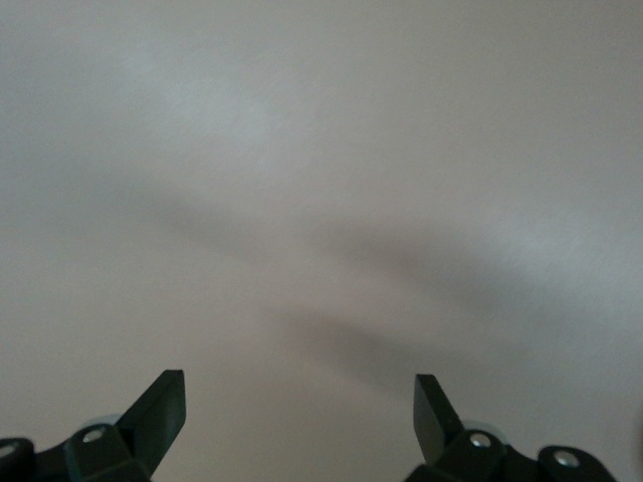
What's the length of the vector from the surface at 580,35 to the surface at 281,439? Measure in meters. Best guess: 0.397 meters.
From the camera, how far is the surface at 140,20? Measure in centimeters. Approximately 28.9 centimeters.
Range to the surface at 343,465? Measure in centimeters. Maybe 34.2 centimeters.
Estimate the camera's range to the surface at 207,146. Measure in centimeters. Approximately 30.2 centimeters.
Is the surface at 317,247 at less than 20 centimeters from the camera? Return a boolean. False
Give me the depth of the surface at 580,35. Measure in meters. About 0.281 meters.
